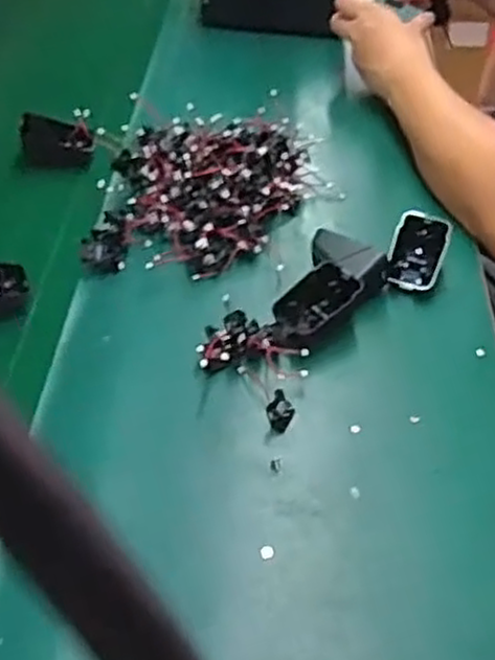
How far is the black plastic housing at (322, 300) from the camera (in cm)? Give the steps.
Edges: (281, 331), (348, 273)
Physical size ≈ 7.0 cm
Size in the image = √((348 − 281)² + (331 − 273)²) = 89 px
Focal length ≈ 770 px
Distance from the camera = focal length × physical size / size in the image = 770 × 7.0 / 89 = 60.6 cm
